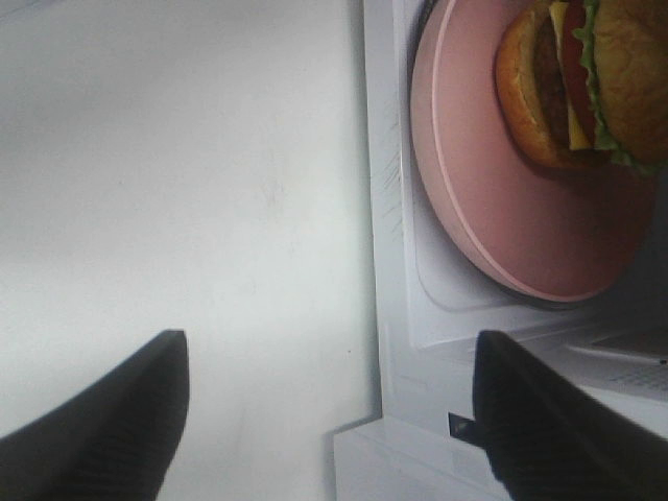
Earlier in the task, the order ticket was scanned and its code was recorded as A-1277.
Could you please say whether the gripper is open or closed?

The gripper is open.

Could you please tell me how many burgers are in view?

One burger

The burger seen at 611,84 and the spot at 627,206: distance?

12.7 cm

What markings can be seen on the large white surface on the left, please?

Faint smudges and small specks

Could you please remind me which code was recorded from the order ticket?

The code recorded from the order ticket was A-1277.

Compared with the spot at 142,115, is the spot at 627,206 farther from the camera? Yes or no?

yes

